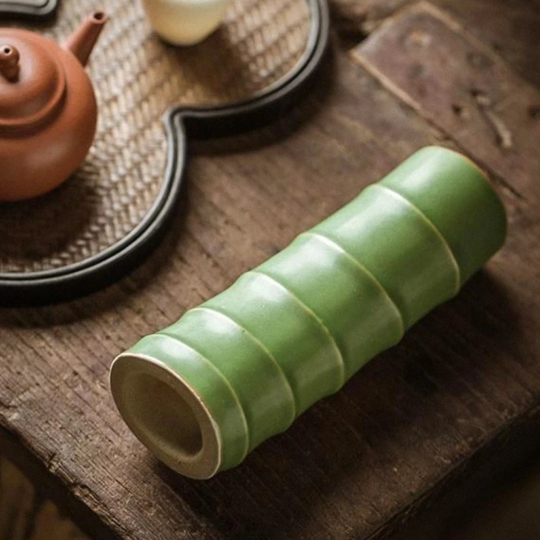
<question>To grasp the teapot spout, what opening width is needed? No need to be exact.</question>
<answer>about 10 mm</answer>
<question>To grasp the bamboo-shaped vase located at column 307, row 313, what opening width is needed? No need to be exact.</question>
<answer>about 59 mm</answer>
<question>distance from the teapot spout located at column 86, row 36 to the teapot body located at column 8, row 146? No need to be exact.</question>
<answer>about 66 mm</answer>
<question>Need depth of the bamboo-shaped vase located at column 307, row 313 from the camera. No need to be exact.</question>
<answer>about 638 mm</answer>
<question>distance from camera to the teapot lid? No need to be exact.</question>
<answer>about 660 mm</answer>
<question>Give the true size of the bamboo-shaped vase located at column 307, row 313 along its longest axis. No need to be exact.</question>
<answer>about 179 mm</answer>
